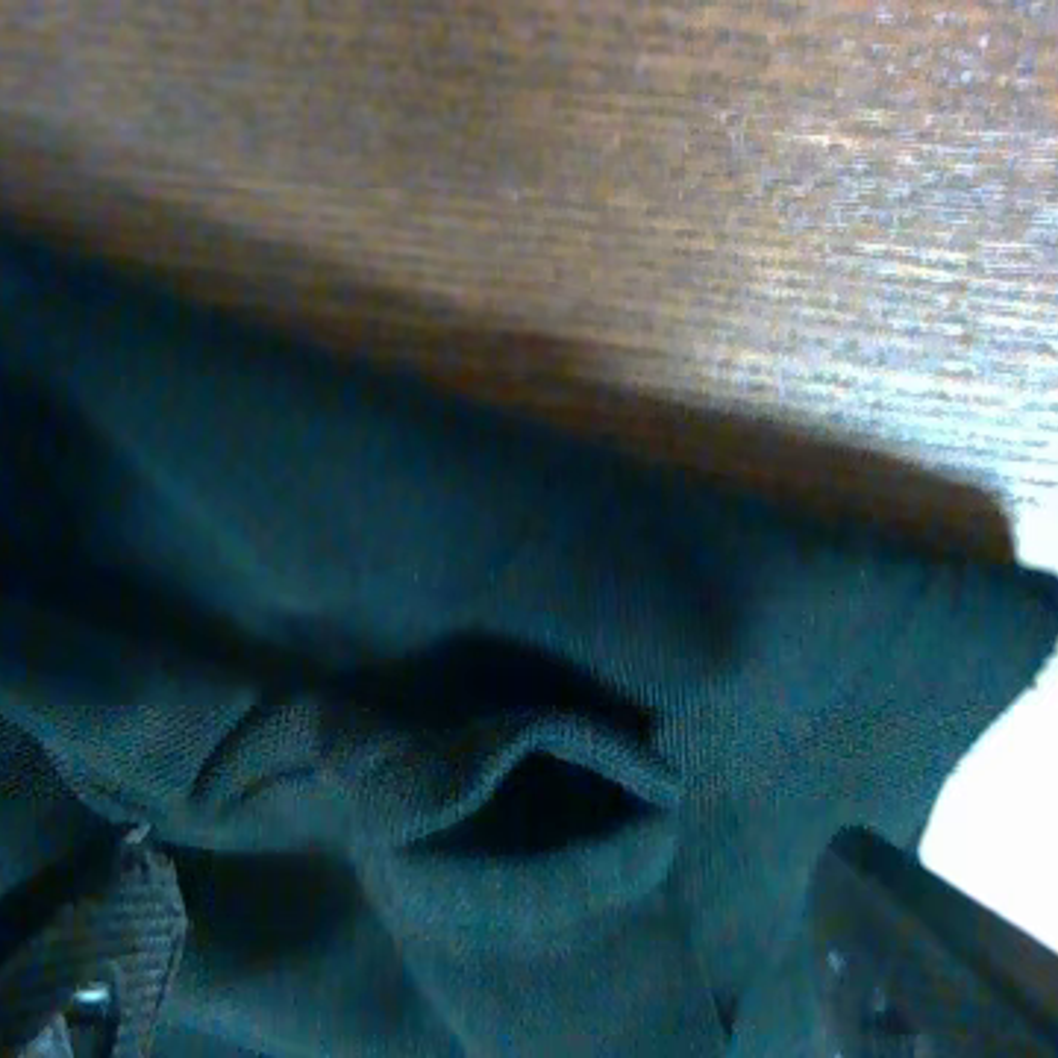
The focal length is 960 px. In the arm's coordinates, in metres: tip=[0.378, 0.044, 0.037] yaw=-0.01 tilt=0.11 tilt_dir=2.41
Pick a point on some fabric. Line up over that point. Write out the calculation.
Fabric: pixel (42, 568)
Going straight down, the gripper lands at: (500, 766)
Offset right in the picture ≈ -0.060 m
Offset up in the picture ≈ 0.017 m
Picture right, in the arm's axes = (cos(yaw), sin(yaw)) = (cos(-0.01), sin(-0.01)) = (1.000, -0.010)
Picture up, in the arm's axes = (-sin(yaw), cos(yaw)) = (0.010, 1.000)
Move = offset right * picture right + offset up * picture up = -0.060 * (1.000, -0.010) + 0.017 * (0.010, 1.000) = (-0.060, 0.018) m
Target = tip + move = (0.378, 0.044) + (-0.060, 0.018) = (0.318, 0.062) m
Length of the move = sqrt((-0.060)^2 + 0.018^2) = 0.063 m
Lined up before the move (within 0.02 m)? 0.063 >= 0.02, so no
